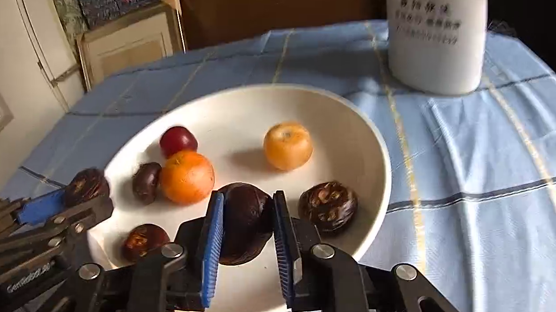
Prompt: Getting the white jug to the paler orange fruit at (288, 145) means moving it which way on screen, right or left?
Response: Left

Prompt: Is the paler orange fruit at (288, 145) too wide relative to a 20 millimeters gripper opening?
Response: Yes

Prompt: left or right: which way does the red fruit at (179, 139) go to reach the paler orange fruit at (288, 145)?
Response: Right

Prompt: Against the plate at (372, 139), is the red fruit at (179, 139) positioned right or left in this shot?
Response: Left

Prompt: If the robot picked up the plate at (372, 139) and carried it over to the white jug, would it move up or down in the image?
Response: Up

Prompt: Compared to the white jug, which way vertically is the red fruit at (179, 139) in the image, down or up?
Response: Down

